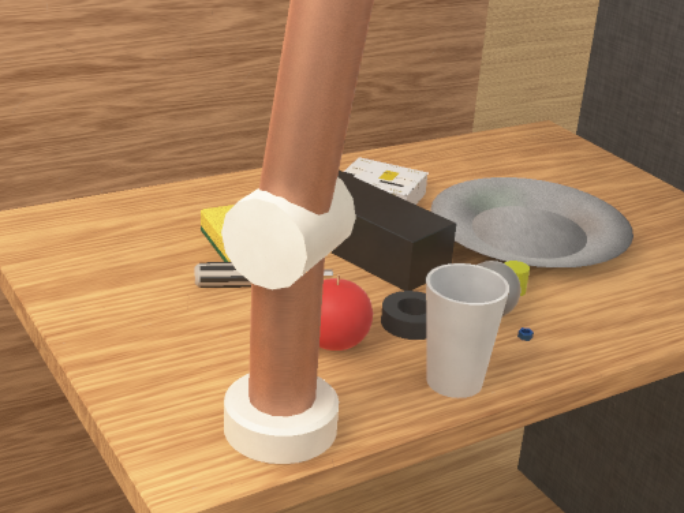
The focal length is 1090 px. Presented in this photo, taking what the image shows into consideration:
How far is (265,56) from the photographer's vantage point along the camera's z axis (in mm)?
1509

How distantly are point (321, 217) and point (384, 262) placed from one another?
346mm

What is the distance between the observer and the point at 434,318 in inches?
36.12

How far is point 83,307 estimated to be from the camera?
104.2cm

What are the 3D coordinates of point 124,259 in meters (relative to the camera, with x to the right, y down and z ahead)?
(-0.224, 0.003, 1.129)

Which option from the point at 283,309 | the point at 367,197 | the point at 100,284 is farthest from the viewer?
the point at 367,197

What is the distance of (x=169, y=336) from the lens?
1.008m

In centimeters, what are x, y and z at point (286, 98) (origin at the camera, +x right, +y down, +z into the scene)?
(-3.8, -10.6, 73.0)

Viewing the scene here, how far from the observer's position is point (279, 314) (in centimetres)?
80.8

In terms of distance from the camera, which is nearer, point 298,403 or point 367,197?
point 298,403

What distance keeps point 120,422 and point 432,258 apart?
1.235 feet

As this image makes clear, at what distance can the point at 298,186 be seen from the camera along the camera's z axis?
756 mm

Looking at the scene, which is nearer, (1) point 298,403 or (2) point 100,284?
(1) point 298,403

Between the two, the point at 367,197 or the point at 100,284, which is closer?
the point at 100,284

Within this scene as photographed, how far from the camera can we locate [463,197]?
1.288 m

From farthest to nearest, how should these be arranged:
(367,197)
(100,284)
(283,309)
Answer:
1. (367,197)
2. (100,284)
3. (283,309)

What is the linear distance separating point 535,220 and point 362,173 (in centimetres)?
21.1

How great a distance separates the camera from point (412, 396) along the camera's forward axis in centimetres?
94.7

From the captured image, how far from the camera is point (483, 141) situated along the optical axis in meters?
1.489

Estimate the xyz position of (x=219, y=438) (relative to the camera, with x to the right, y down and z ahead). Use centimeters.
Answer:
(-9.9, 14.7, 87.9)

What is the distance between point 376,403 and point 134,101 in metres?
0.674

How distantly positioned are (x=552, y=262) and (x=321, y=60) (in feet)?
1.729

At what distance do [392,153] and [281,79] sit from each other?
2.321 ft
